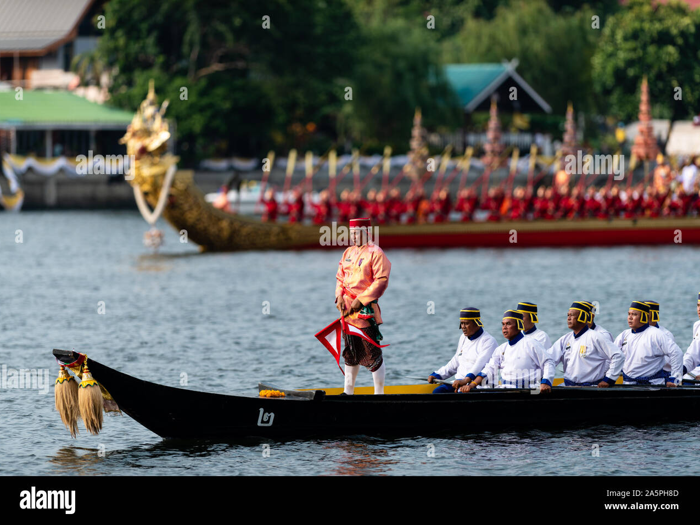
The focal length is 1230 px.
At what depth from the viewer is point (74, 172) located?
2390 inches

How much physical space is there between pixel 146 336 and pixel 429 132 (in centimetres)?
4835

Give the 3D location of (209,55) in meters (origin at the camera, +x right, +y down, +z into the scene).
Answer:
(-7.13, -10.48, 62.12)

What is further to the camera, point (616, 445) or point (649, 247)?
point (649, 247)

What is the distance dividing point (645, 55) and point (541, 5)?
36.1 feet

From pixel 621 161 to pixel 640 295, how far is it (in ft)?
116

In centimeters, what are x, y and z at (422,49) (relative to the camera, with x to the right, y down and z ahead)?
(391, -1152, 6619)

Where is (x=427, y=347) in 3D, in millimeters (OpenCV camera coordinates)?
(1369, 1500, 21673)

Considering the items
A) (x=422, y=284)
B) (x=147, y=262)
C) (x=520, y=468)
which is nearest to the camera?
(x=520, y=468)

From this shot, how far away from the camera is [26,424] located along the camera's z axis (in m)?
15.5

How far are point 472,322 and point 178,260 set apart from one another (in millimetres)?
24806

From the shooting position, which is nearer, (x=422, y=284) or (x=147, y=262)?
(x=422, y=284)

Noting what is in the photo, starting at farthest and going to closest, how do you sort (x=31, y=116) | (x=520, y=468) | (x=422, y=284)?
(x=31, y=116)
(x=422, y=284)
(x=520, y=468)

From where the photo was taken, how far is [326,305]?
27703mm

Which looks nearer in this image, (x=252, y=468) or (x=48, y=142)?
(x=252, y=468)

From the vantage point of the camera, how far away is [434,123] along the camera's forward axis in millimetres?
66191

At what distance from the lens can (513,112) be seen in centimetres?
6863

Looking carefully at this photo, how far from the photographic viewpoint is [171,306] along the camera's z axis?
1083 inches

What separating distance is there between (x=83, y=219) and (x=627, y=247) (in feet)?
83.0

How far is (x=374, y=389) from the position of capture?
14.3m

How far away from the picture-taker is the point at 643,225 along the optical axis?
131 ft

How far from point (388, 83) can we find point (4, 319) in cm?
4139

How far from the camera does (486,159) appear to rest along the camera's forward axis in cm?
6025
